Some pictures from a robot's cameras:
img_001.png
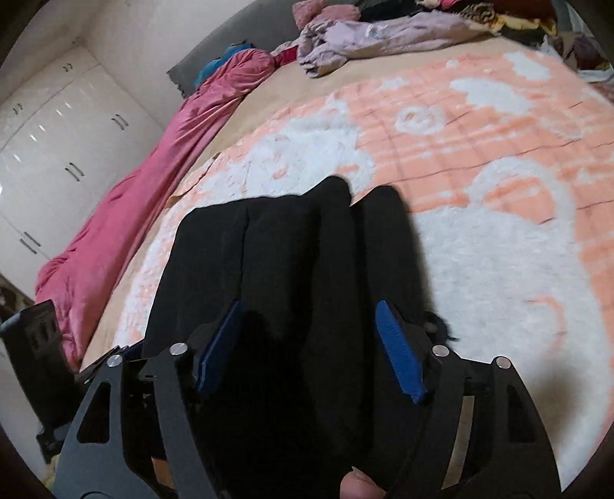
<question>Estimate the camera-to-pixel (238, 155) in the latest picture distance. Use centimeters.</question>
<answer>46.6 centimetres</answer>
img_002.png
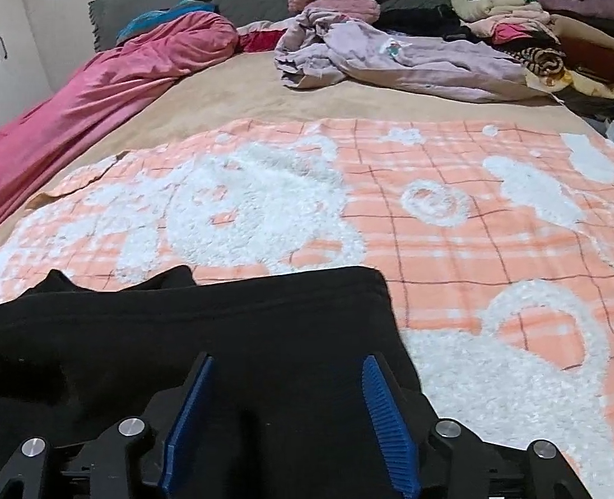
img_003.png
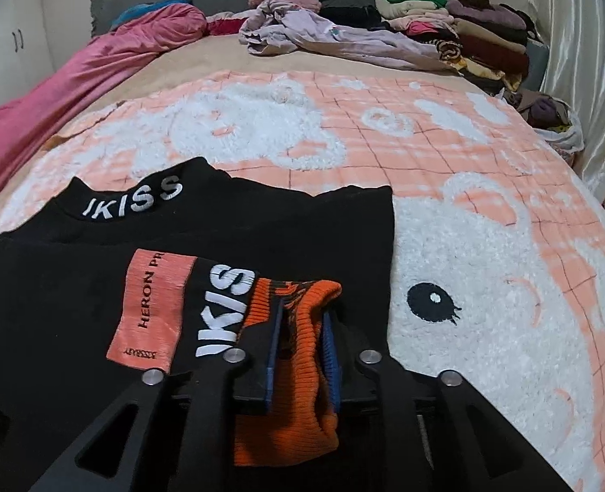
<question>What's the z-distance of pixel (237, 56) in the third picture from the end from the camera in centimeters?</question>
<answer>108.5 centimetres</answer>
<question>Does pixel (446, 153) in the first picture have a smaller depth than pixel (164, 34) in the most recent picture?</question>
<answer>yes</answer>
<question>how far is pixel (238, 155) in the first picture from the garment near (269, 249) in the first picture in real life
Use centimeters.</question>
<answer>39.2 centimetres</answer>
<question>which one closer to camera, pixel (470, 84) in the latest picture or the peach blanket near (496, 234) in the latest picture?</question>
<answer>the peach blanket near (496, 234) in the latest picture</answer>
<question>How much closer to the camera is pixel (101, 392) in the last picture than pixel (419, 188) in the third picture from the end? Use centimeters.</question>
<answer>9.2 centimetres</answer>
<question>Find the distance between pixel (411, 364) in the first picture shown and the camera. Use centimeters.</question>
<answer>6.4 centimetres</answer>
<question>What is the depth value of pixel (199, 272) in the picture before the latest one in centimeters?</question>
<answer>26.3 centimetres</answer>
